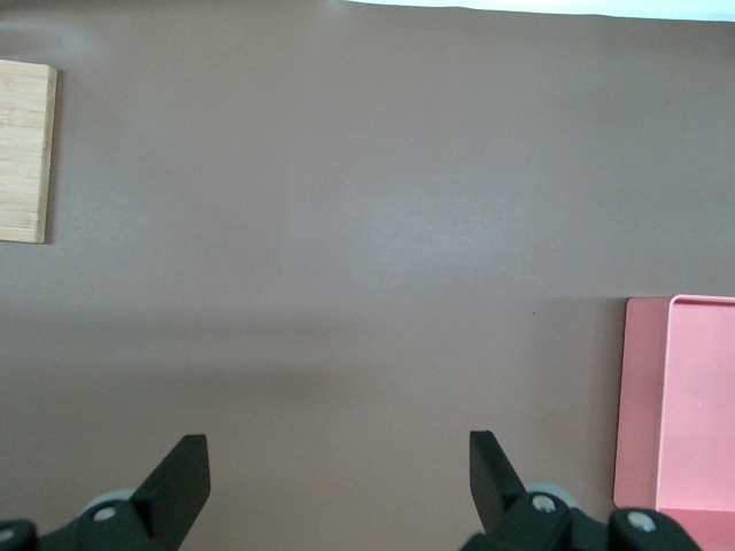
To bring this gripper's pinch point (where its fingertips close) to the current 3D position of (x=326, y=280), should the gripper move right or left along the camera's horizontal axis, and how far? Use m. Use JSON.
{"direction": "left", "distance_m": 0.050}

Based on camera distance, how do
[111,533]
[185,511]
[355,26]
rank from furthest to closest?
[355,26]
[185,511]
[111,533]

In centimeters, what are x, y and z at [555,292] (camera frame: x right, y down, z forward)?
(26.0, 2.1, 62.4)

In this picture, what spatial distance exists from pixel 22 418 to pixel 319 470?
0.422 metres

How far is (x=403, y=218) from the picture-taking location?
619 millimetres

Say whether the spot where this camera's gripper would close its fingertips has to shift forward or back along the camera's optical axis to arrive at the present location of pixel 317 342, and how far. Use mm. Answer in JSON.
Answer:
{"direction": "forward", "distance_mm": 457}

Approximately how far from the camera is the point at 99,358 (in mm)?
616

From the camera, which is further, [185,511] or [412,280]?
[412,280]

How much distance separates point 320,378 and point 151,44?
1.706 ft

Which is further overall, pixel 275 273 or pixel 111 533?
pixel 275 273

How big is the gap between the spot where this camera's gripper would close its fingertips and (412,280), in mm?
466

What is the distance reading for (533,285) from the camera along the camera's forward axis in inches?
24.56

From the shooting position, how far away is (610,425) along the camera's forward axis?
2.063 ft

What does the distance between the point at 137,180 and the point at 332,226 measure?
0.278m

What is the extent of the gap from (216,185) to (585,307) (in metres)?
0.544

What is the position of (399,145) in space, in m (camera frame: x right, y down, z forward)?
(0.040, -0.184, 0.617)

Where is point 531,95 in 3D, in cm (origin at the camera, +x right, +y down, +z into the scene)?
(22.5, -25.4, 61.8)

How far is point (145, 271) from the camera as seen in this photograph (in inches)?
24.21

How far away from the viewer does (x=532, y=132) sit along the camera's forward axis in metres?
0.619

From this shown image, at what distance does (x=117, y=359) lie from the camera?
2.024ft

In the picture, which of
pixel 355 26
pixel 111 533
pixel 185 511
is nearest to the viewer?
pixel 111 533

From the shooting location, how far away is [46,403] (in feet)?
2.022

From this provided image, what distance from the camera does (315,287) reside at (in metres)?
0.619

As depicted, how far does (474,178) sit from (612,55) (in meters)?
0.262

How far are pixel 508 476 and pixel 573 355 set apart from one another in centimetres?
57.0

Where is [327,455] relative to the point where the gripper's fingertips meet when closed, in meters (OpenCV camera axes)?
(-0.049, 0.191, 0.460)
